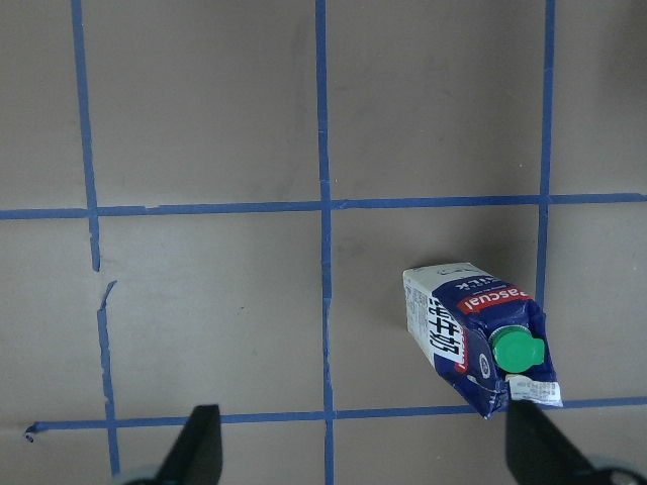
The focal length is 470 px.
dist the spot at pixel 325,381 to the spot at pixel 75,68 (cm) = 42.1
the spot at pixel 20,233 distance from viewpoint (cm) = 49.0
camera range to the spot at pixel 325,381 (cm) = 52.8
